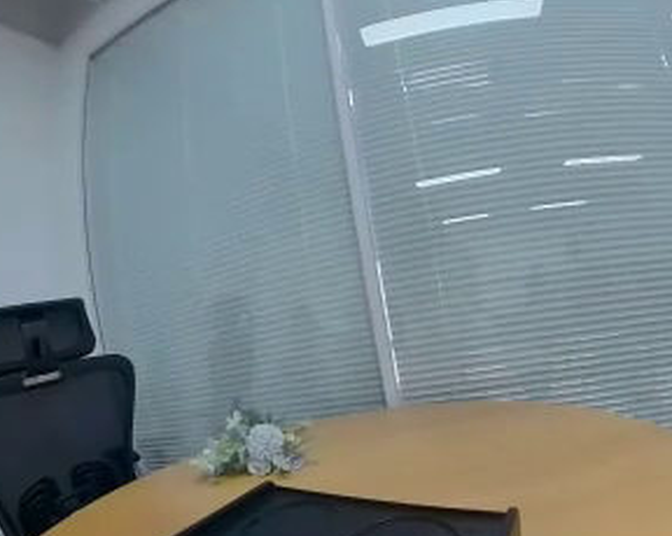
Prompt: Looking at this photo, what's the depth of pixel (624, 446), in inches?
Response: Around 12.4 in.

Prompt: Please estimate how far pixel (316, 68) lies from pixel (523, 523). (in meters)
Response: Around 1.146 m.

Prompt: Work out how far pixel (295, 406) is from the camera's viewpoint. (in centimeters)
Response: The depth is 93.1 cm.

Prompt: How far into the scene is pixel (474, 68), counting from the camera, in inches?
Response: Its depth is about 34.2 in.

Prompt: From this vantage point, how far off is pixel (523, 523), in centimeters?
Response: Pixel (523, 523) sits about 22.9 cm away.

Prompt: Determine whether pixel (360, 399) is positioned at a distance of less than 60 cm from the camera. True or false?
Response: False

